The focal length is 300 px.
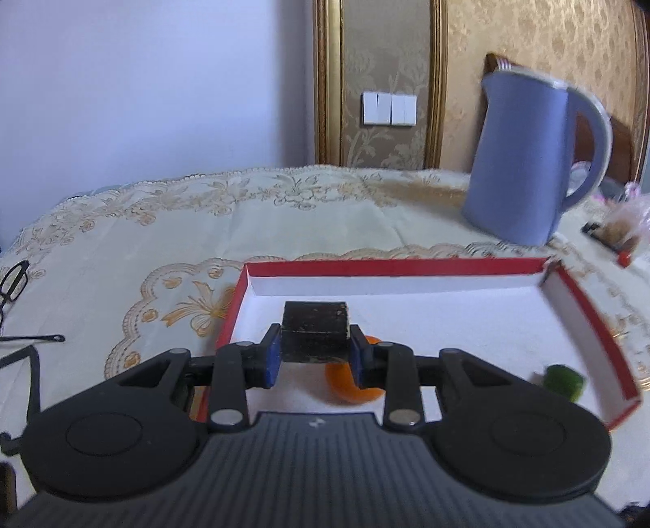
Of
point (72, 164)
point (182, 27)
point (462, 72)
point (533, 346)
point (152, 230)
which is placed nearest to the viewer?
point (533, 346)

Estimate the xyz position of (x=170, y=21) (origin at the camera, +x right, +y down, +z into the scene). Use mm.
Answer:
(-387, -627, 553)

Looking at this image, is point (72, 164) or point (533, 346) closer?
point (533, 346)

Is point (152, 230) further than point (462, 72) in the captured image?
No

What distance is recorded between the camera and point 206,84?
68.4 centimetres

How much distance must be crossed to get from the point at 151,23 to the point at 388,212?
31.16 inches

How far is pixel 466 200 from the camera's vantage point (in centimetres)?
40.7

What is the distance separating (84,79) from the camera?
21.49 inches

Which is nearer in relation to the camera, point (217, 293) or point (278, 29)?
point (217, 293)

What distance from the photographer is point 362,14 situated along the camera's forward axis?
1.991ft

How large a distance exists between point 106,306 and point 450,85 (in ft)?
3.449

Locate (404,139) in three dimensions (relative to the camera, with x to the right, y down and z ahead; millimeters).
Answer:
(263, -351, 828)

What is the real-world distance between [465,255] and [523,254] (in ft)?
0.311

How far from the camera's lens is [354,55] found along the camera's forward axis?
26.22 inches

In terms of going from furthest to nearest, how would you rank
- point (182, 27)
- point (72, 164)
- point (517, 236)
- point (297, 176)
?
1. point (72, 164)
2. point (182, 27)
3. point (297, 176)
4. point (517, 236)

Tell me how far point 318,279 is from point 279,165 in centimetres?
68.4

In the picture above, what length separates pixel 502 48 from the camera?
0.758 meters

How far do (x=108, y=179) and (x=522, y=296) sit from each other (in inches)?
38.84

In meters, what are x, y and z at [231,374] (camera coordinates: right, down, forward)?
(-0.024, 0.034, 0.080)

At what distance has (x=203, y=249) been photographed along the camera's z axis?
1.102 ft

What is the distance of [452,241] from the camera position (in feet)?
1.149

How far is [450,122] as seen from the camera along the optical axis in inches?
34.39

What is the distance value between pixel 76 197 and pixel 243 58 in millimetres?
555
